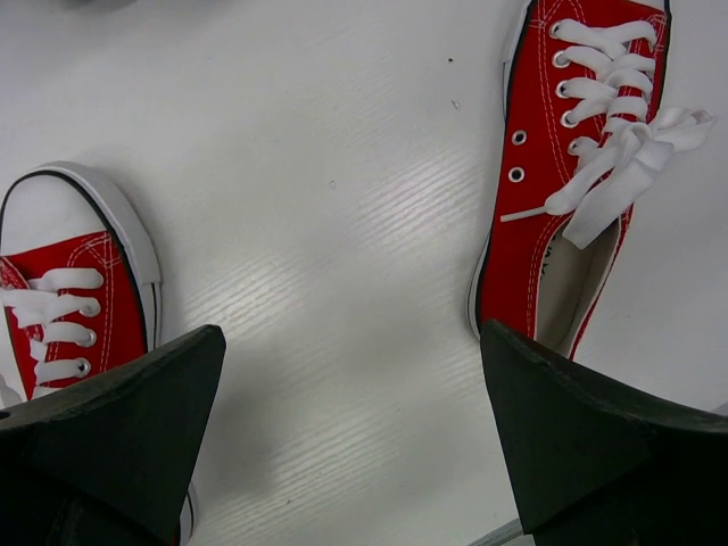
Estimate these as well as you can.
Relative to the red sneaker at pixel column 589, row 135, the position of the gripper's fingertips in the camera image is lower.
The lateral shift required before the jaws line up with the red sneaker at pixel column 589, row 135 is 12 centimetres right.
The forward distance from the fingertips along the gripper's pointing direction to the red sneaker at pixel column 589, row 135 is 12 centimetres.
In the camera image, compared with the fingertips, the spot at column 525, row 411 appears lower.
